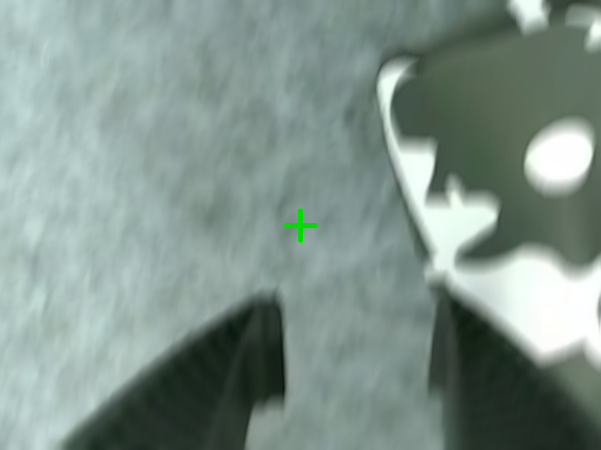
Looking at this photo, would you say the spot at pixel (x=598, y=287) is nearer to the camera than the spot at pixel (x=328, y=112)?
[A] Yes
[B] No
[A] Yes
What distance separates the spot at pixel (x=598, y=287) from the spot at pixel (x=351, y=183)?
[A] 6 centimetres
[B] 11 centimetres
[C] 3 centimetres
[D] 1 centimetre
[A] 6 centimetres
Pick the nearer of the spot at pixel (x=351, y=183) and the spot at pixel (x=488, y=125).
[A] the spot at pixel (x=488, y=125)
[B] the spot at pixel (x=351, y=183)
[A] the spot at pixel (x=488, y=125)
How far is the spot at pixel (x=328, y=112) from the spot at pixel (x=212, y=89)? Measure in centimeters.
3 centimetres
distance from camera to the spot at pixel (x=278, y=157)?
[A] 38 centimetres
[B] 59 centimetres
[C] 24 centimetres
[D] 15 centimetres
[D] 15 centimetres
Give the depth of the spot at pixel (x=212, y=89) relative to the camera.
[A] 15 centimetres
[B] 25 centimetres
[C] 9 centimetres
[A] 15 centimetres
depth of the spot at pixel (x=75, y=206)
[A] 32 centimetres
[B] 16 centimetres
[B] 16 centimetres
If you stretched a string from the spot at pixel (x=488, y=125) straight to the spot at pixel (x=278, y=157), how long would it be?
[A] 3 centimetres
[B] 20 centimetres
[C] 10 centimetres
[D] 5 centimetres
[D] 5 centimetres
